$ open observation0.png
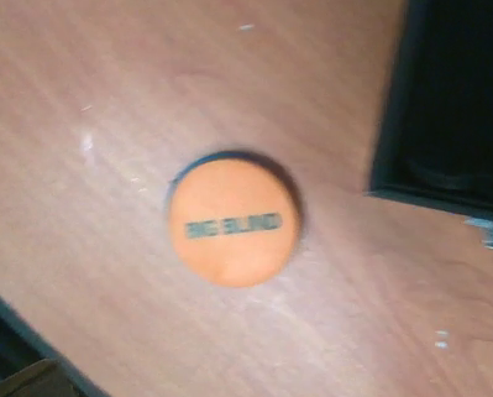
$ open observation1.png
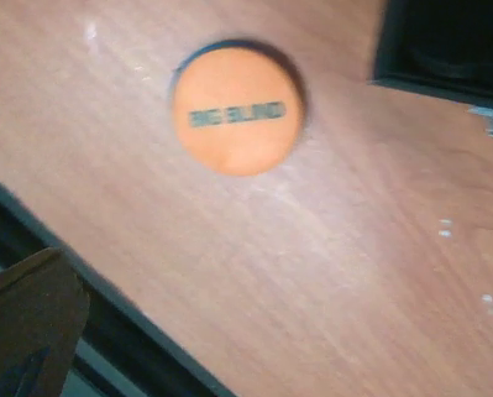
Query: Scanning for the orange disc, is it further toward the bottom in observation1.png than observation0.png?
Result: no
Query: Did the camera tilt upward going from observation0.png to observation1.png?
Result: no
